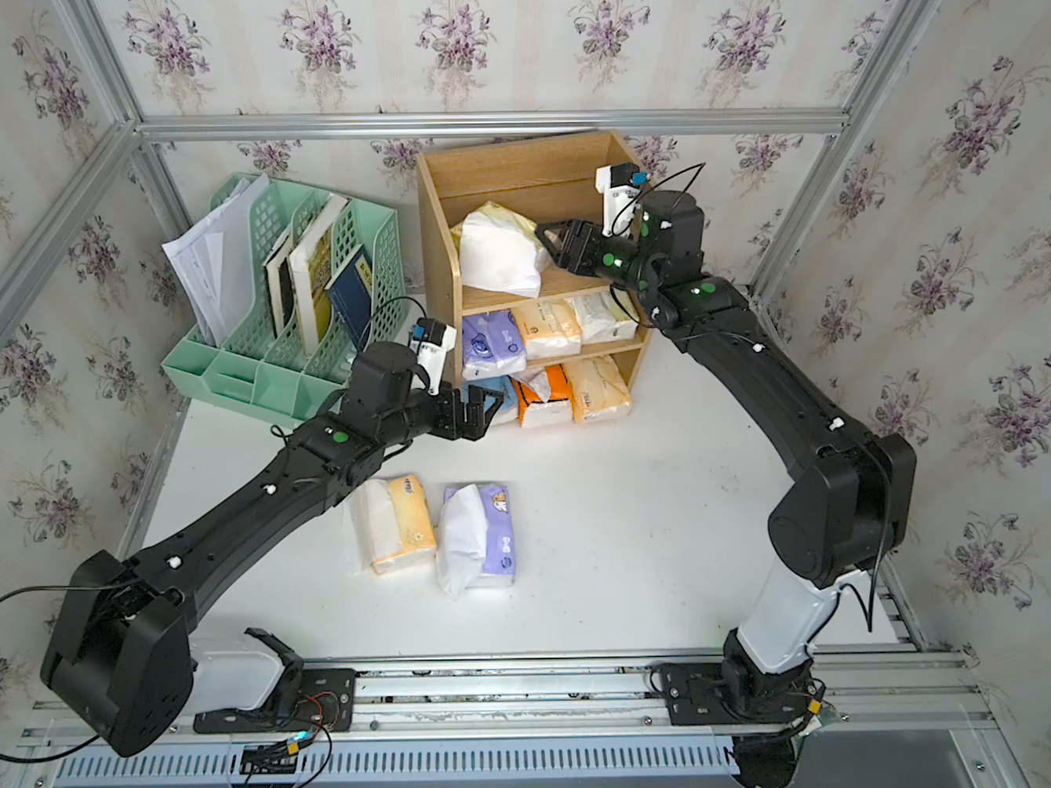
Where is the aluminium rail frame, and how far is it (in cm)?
(549, 735), 72.8 cm
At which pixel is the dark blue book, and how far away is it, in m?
(350, 292), 1.022 m
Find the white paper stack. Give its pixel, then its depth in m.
(215, 261), 0.931 m
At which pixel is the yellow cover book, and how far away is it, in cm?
(311, 260), 91.4 cm
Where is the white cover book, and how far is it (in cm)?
(279, 267), 97.4 cm
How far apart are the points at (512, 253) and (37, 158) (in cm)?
65.3
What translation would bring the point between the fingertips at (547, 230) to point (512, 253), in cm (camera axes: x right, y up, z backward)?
-5.2, -3.7, 3.2
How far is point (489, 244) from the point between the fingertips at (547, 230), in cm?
9.5
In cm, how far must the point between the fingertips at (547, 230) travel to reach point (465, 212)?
11.9
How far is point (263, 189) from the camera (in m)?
1.008
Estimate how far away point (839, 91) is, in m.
0.948
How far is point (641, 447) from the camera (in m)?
1.035
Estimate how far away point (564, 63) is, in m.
0.918
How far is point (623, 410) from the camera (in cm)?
98.9
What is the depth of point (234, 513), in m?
0.492
